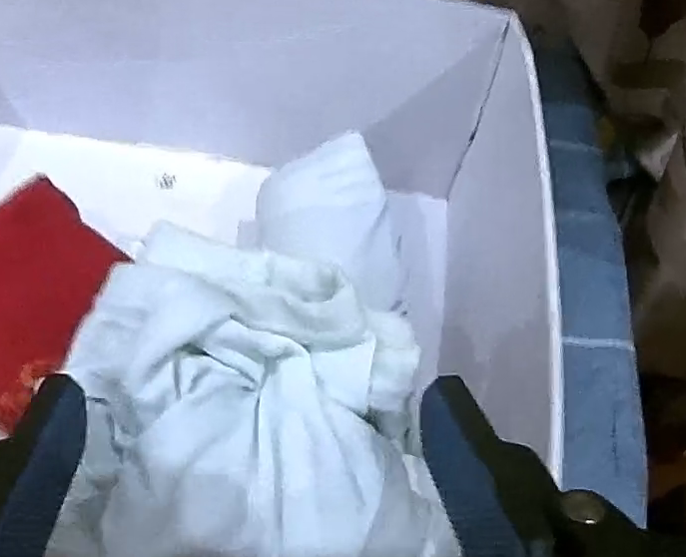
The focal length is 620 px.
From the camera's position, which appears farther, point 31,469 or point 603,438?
point 603,438

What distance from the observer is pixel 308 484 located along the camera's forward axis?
11.7cm

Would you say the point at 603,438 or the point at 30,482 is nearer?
the point at 30,482

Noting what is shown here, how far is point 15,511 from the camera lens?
73 millimetres

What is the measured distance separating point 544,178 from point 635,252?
24.5 centimetres

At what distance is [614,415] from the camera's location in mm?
256

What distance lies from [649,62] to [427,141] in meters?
0.194

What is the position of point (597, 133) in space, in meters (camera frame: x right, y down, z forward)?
(0.161, -0.086, 0.353)

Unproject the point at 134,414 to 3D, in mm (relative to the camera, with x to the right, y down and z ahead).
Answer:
(-42, 29, 120)

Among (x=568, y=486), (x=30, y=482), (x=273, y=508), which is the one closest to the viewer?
(x=30, y=482)

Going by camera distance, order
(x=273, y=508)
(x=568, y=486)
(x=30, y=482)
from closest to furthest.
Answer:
(x=30, y=482)
(x=273, y=508)
(x=568, y=486)

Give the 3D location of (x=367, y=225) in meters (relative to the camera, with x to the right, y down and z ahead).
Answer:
(0.010, -0.020, 0.235)

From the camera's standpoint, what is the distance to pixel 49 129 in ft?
0.995

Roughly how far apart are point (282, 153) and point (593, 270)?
0.169 m

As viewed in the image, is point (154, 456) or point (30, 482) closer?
point (30, 482)

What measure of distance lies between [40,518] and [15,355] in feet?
0.249

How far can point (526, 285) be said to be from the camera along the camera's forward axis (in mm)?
171

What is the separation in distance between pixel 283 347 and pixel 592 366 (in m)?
0.193

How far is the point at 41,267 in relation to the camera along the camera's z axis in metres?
0.153

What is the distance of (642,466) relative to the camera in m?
0.244

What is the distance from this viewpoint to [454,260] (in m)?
0.277

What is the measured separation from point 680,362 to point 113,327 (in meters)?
0.420

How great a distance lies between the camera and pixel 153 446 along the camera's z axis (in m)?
0.116
